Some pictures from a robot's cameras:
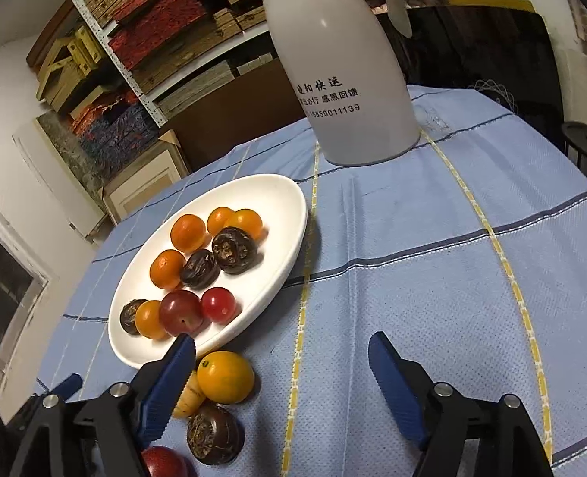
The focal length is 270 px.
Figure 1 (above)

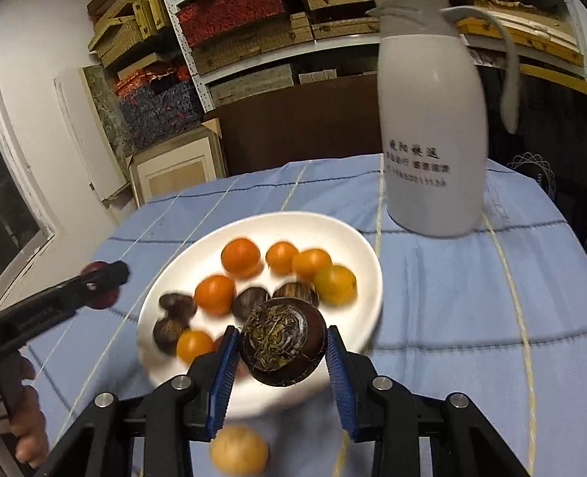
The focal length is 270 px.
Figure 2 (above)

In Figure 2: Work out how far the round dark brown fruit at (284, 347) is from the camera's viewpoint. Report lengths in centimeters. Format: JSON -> {"value_cm": 10.3}
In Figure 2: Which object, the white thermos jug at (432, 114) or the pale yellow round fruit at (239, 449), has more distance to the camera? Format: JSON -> {"value": "white thermos jug"}
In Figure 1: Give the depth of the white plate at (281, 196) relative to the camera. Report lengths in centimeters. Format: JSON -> {"value_cm": 28.2}
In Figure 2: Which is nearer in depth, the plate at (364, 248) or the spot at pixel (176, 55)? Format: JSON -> {"value": "plate at (364, 248)"}
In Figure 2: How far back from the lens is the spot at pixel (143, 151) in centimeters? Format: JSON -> {"value_cm": 124.3}
